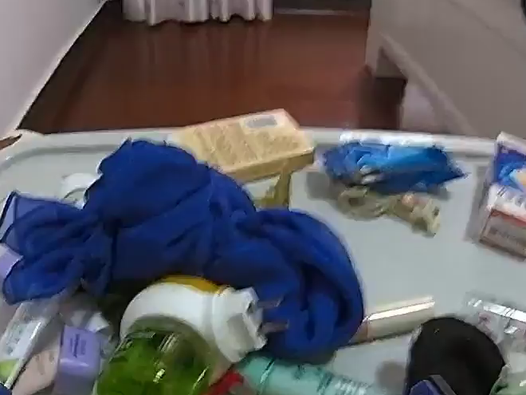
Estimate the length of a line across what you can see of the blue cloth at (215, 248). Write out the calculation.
Physical size ≈ 17.8 cm
Opposite edges: (6, 207), (357, 277)
Apparent size = sqrt((357 - 6)^2 + (277 - 207)^2) = 358 px
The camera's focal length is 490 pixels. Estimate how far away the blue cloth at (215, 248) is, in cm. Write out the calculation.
Depth = focal length * physical size / apparent size = 490 * 17.8 / 358 = 24.4 cm
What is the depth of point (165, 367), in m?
0.208
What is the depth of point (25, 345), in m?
0.233
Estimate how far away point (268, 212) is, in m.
0.251
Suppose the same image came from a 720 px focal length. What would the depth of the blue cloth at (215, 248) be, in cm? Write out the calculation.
Depth = focal length * physical size / apparent size = 720 * 17.8 / 358 = 35.8 cm
